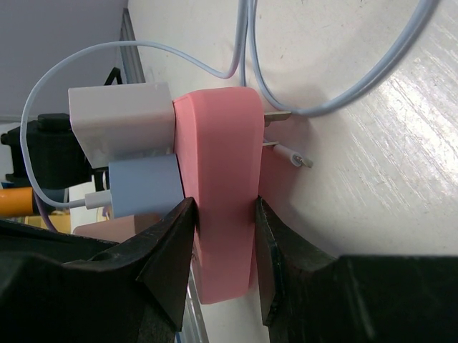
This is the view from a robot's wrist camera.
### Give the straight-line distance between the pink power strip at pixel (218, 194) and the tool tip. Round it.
2 centimetres

